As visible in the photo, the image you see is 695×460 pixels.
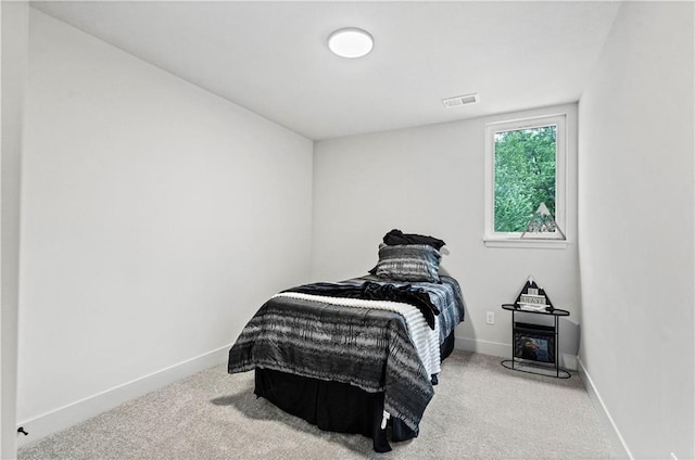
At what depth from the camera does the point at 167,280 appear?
282 cm

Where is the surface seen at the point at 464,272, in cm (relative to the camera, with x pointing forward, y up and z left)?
(378, -44, -120)

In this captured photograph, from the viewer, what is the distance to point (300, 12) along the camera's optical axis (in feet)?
6.74

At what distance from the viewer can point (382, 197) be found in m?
4.25

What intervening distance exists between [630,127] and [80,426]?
3.40m

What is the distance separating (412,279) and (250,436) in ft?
6.16

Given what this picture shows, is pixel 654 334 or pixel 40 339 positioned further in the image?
pixel 40 339

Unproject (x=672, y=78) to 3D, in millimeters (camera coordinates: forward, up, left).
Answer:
(1308, 537, -1153)

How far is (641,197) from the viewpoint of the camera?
63.7 inches

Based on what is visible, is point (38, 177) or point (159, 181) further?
point (159, 181)

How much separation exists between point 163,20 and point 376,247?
2.93m

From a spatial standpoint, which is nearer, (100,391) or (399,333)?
(399,333)

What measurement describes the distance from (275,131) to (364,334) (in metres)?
2.71

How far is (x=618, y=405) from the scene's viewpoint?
76.6 inches

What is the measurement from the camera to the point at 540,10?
79.4 inches

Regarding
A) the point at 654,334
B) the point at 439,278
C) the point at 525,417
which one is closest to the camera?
the point at 654,334

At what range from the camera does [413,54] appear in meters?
2.50

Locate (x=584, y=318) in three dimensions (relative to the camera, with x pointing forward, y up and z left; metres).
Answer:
(2.96, -0.71, -1.90)

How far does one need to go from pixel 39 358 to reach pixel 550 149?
13.9 feet

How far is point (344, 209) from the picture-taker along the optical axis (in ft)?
14.7

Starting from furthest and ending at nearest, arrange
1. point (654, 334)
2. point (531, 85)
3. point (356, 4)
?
point (531, 85)
point (356, 4)
point (654, 334)

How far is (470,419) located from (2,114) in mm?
2606

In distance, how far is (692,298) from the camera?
1166 mm
